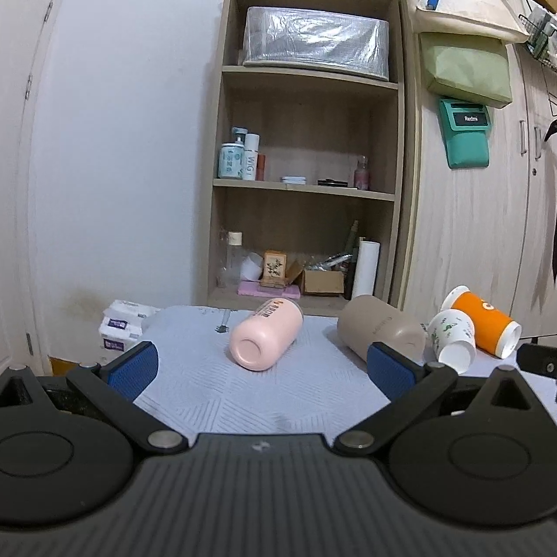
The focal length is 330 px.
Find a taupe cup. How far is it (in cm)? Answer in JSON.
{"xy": [380, 327], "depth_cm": 34.9}
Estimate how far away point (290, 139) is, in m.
1.002
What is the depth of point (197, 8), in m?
0.950
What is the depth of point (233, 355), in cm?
35.3
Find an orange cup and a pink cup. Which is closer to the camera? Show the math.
Orange cup: pixel (482, 320), depth ≈ 41.3 cm
Pink cup: pixel (266, 335), depth ≈ 34.1 cm
Compare the depths: 34.1 < 41.3
Closer: pink cup
